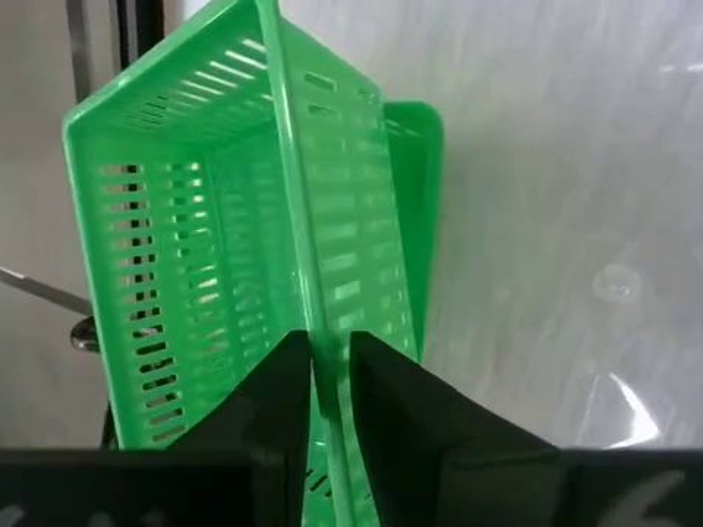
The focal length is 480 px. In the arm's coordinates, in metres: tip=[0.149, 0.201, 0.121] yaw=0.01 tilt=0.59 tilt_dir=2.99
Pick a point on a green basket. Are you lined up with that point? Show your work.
Green basket: pixel (229, 151)
Spot straight below the gripper: (468, 248)
Gap right in the picture ~ -0.089 m
Gap up in the picture ~ 0.043 m
Picture right, in the arm's axes = (cos(yaw), sin(yaw)) = (cos(0.01), sin(0.01)) = (1.000, 0.010)
Picture up, in the arm's axes = (-sin(yaw), cos(yaw)) = (-0.010, 1.000)
Move = gap right * picture right + gap up * picture up = -0.089 * (1.000, 0.010) + 0.043 * (-0.010, 1.000) = (-0.089, 0.042) m
Target = tip + move = (0.149, 0.201) + (-0.089, 0.042) = (0.060, 0.243) m
Length of the move = sqrt((-0.089)**2 + 0.042**2) = 0.098 m
Lined up (within 0.02 m)? 0.098 >= 0.02, so no
